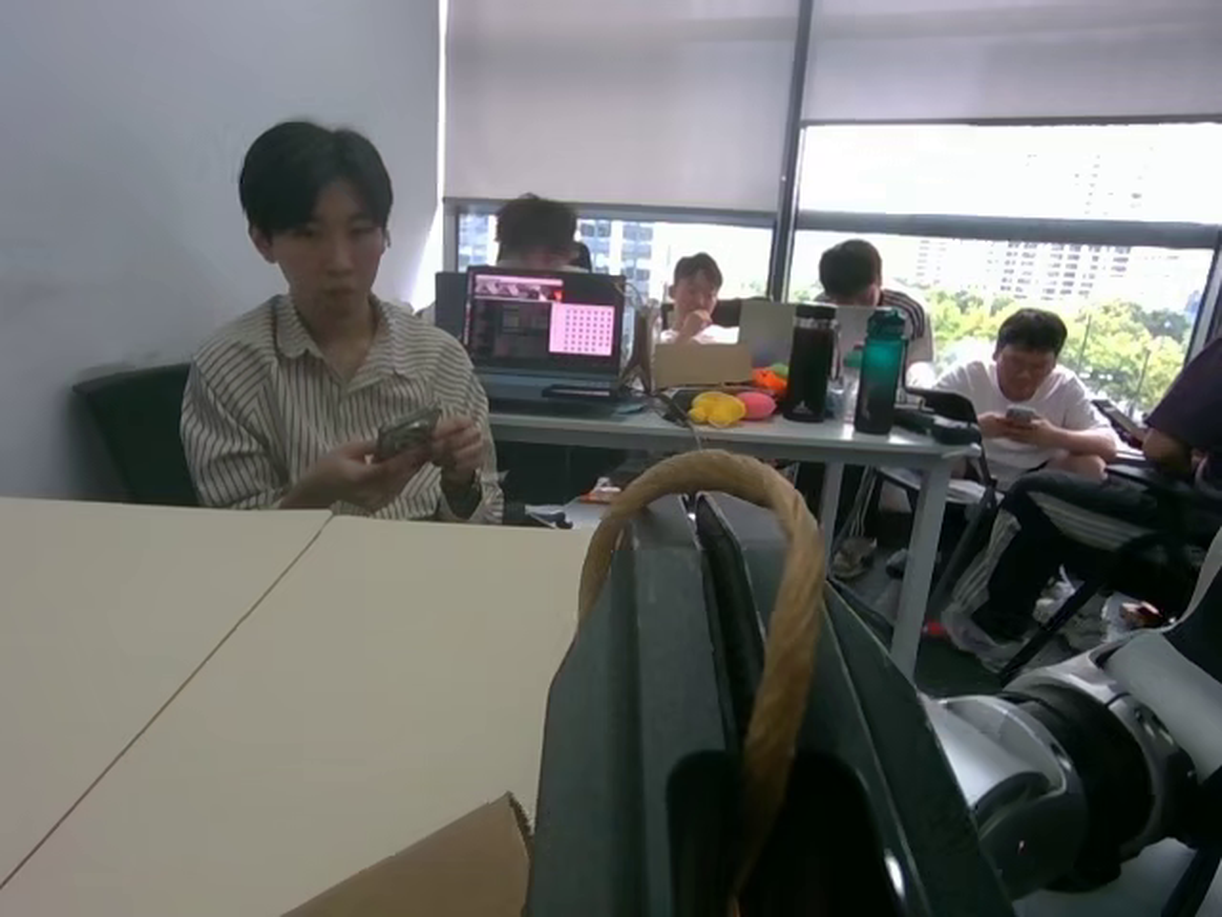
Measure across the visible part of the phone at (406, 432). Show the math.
Real span ~ 7.3 cm
Endpoints: (377, 443), (436, 422)
Span in the image = sqrt((436 - 377)**2 + (443 - 422)**2) = 63 px
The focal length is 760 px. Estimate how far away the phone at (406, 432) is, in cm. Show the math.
Depth = focal length * real span / span in the image = 760 * 7.3 / 63 = 88.1 cm
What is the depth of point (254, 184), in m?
0.889
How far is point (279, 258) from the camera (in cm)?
92.4
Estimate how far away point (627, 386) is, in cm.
133.0
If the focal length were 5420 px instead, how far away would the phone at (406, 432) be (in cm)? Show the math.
Depth = focal length * real span / span in the image = 5420 * 7.3 / 63 = 628.0 cm
